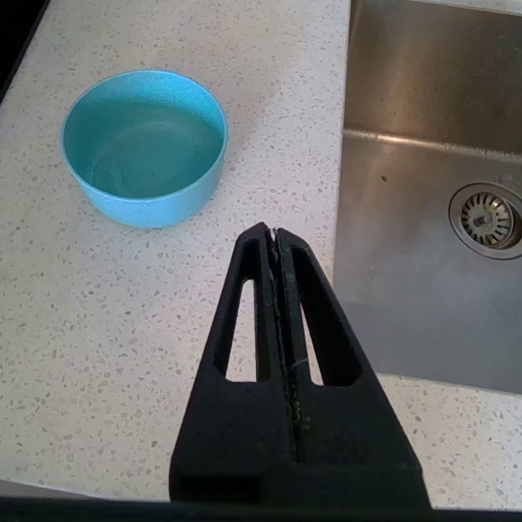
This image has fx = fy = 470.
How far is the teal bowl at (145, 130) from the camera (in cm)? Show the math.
Actual size ≈ 12.1 cm
Edge pixels: (127, 224), (157, 69)
Size in the image = sqrt((157 - 127)^2 + (224 - 69)^2) = 158 px
Distance = focal length * actual size / size in the image = 470 * 12.1 / 158 = 36.0 cm
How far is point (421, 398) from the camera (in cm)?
31.2
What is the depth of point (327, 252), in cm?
35.9
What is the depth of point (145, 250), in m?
0.358
